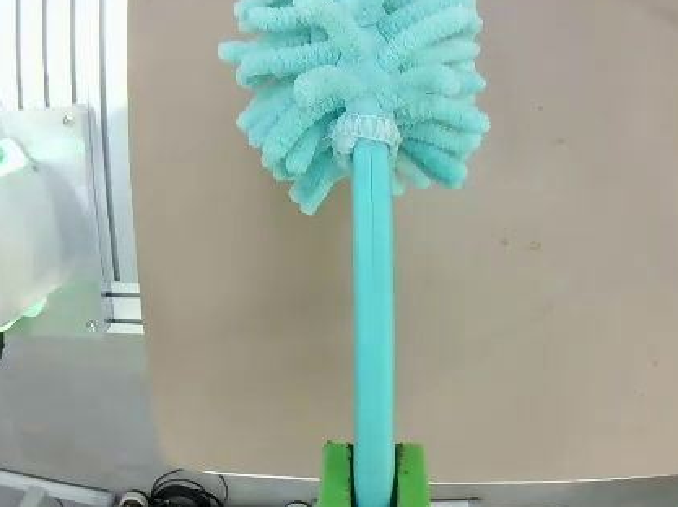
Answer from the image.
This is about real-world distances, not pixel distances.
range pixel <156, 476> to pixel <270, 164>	57 in
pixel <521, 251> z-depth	16 in
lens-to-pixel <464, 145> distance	6 in
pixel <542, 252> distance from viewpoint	16 in
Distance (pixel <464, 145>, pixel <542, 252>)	11 in
